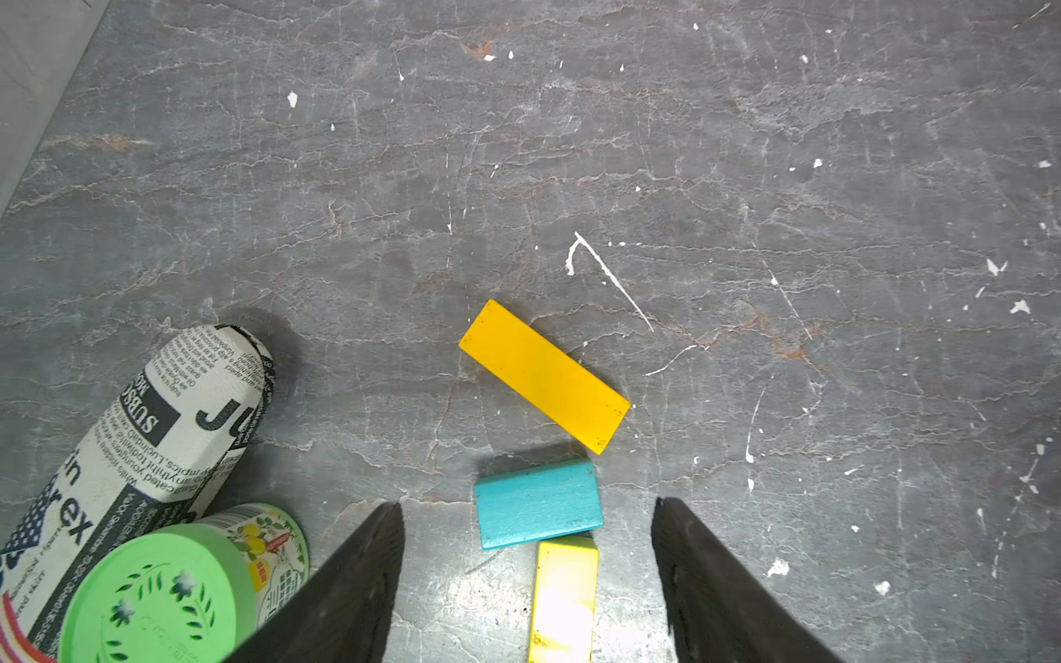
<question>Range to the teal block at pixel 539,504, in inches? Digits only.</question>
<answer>7.3</answer>
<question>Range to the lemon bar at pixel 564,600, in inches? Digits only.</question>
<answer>7.0</answer>
